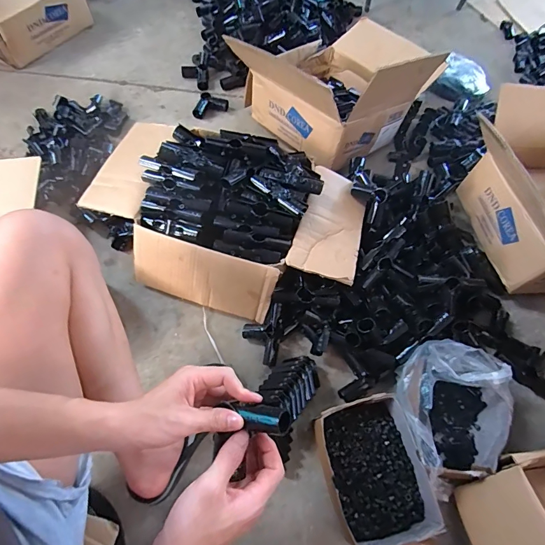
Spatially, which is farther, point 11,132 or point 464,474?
point 11,132

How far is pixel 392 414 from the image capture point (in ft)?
2.156

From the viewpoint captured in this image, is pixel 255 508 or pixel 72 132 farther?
pixel 72 132

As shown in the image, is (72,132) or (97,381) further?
(72,132)

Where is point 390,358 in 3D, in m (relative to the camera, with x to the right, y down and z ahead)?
(0.226, 0.165, 0.689)

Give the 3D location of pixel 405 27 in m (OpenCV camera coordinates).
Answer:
(0.503, -0.928, 1.363)

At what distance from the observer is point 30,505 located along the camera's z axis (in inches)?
16.03

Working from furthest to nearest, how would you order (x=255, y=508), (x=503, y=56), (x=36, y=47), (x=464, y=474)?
(x=503, y=56) > (x=36, y=47) > (x=464, y=474) > (x=255, y=508)

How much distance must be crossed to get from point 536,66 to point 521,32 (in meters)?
0.224

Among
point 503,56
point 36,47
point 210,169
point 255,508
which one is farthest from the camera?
point 503,56

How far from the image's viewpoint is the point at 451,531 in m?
0.617

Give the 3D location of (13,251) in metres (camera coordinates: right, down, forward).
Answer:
(-0.307, -0.025, 0.425)

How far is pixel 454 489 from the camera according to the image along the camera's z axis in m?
0.635

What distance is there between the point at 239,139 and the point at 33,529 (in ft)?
2.327

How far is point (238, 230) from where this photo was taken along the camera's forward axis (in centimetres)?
70.5

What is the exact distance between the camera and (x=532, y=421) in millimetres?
730

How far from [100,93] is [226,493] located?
1134mm

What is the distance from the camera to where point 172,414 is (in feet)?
1.160

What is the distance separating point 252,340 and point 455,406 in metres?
0.419

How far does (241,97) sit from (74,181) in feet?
1.790

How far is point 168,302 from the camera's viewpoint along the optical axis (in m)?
0.788

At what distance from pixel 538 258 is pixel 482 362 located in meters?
0.263

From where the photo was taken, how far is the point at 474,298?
0.724 metres
